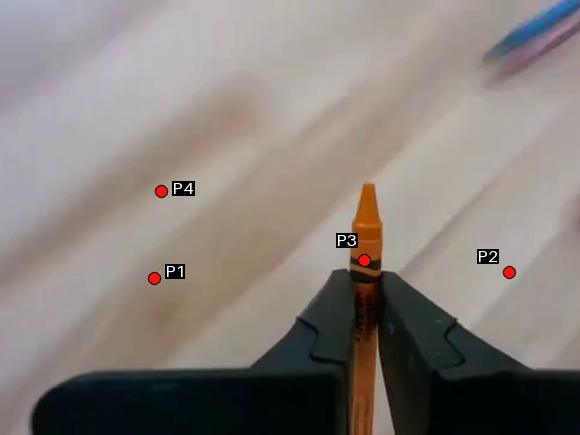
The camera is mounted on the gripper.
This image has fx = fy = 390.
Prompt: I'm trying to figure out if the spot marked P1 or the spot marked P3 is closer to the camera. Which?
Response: The spot marked P3.

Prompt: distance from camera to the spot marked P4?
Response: ~0.190 meters.

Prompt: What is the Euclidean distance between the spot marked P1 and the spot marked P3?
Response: ~0.120 meters.

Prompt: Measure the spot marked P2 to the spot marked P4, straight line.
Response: ~0.180 meters.

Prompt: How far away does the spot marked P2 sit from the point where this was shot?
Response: ~0.195 meters.

